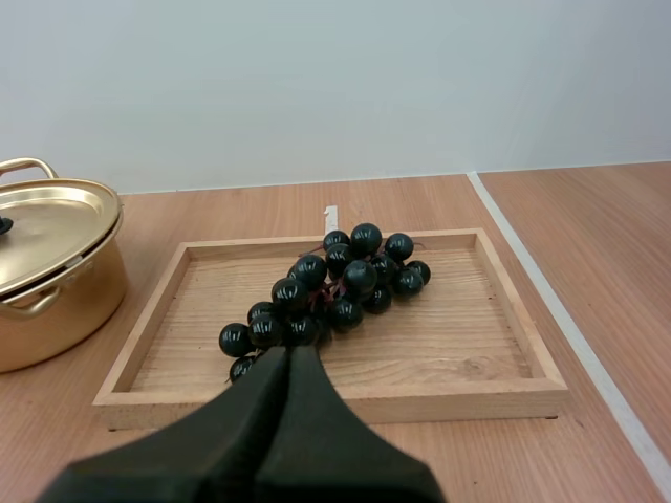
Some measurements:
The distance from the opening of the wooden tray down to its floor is 0.6 in.
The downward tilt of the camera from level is 36 deg.
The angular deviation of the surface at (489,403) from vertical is 4 deg.
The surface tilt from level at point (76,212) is 9 deg.
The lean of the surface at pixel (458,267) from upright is 89 deg.
